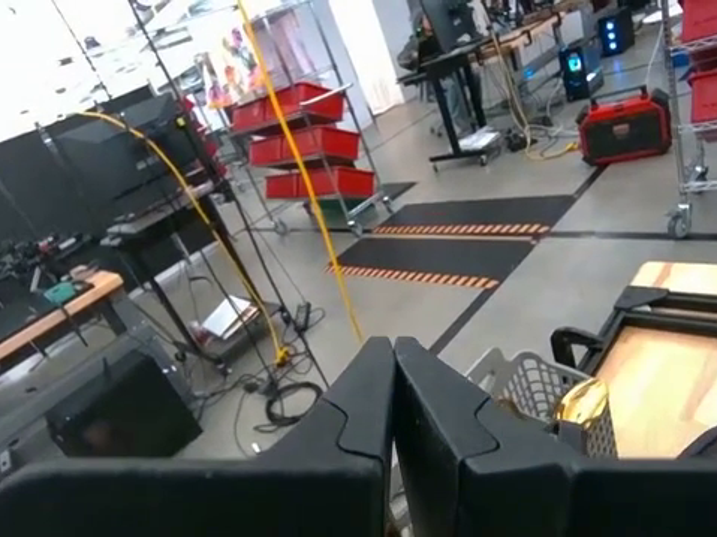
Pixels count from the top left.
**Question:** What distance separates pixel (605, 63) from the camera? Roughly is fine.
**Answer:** 5.1 meters

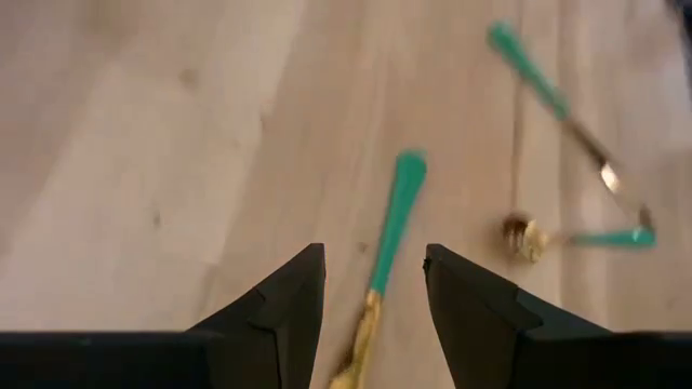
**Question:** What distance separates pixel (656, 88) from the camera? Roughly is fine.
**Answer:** 0.4 meters

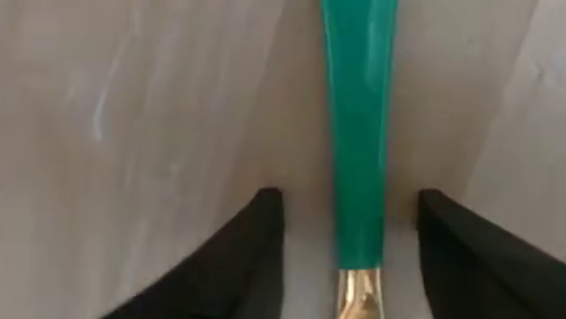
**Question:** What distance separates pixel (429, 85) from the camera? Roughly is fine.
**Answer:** 0.1 meters

